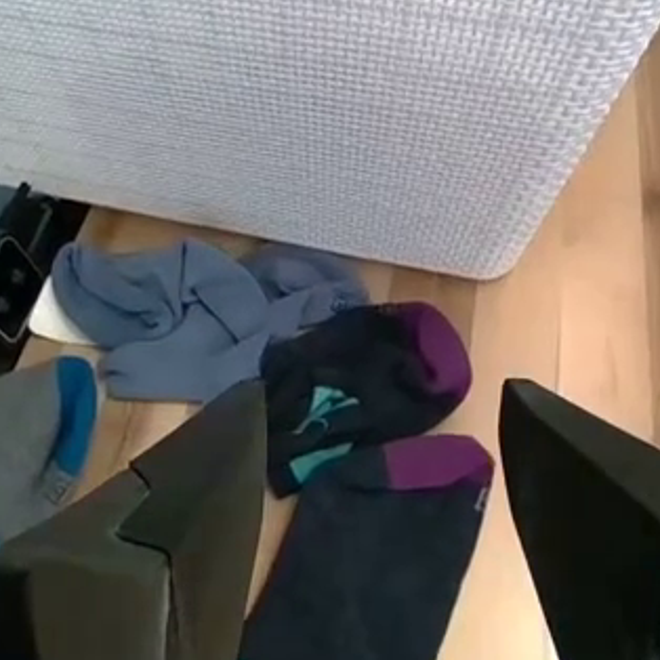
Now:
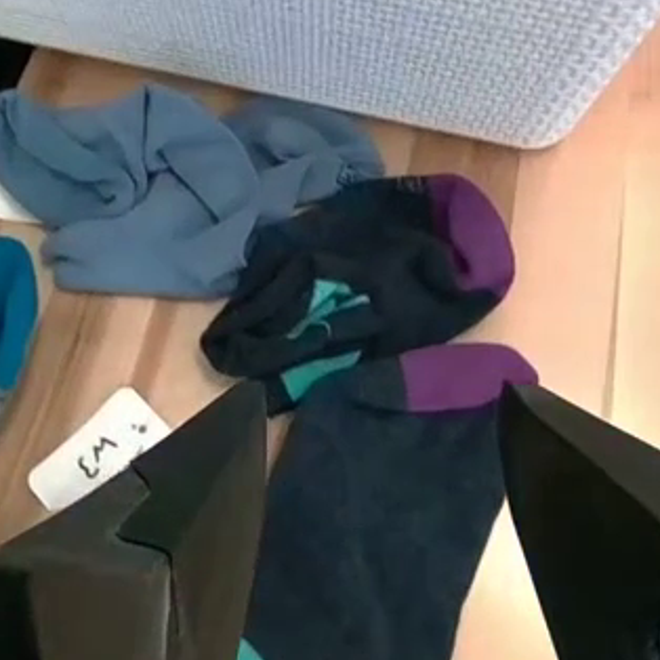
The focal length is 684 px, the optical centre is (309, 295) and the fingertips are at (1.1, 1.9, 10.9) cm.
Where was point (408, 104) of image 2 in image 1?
[386, 245]
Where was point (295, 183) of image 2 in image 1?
[298, 311]
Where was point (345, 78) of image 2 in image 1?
[336, 226]
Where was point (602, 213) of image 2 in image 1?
[541, 330]
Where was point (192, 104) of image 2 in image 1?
[218, 250]
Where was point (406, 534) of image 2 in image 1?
[391, 590]
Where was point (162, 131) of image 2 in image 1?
[195, 272]
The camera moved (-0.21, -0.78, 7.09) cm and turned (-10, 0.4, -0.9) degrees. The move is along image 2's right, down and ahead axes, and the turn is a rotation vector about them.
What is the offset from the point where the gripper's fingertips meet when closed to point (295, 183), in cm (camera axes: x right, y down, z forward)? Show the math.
Match in image 1: (298, 311)
Lens distortion: small
Without the rotation = (298, 311) rotated by (10, -0.4, 0.9) degrees = (294, 191)
Parallax in y = 191 − 183 = 8 px, too small to triangulate
Depth ≈ 27.0 cm
Right of the camera = (x − centre x) × depth / focal length = (295 − 309) × 27.0 / 684 = -0.6 cm
Down from the camera = (y − centre y) × depth / focal length = (183 − 295) × 27.0 / 684 = -4.4 cm
Offset = (right, down, depth) − fingertips = (-0.6, -4.4, 27.0) − (1.1, 1.9, 10.9) = (-1.7, -6.3, 16.1) cm
Is that point where the fingertips would close? no
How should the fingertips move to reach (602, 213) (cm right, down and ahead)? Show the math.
Match in image 1: (541, 330)
Lens distortion: small
Without the rotation = (541, 330) rotated by (10, -0.4, 0.9) degrees = (537, 214)
Parallax in x = 537 − 602 = -65 px
Pixels from centre = 537 − 309 = 228 px
Depth = (focal length × move right − pixels from centre × move ahead) / parallax = (684 × (-0.21) − 228 × 7.09) / (-65) = (-143.64 − 1616.52) / (-65) = -1760.16 / (-65) = 27.1 cm
Right of the camera = (x − centre x) × depth / focal length = (602 − 309) × 27.1 / 684 = 11.6 cm
Down from the camera = (y − centre y) × depth / focal length = (213 − 295) × 27.1 / 684 = -3.2 cm
Offset = (right, down, depth) − fingertips = (11.6, -3.2, 27.1) − (1.1, 1.9, 10.9) = (10.5, -5.1, 16.2) cm
Is that point where the fingertips would close? no
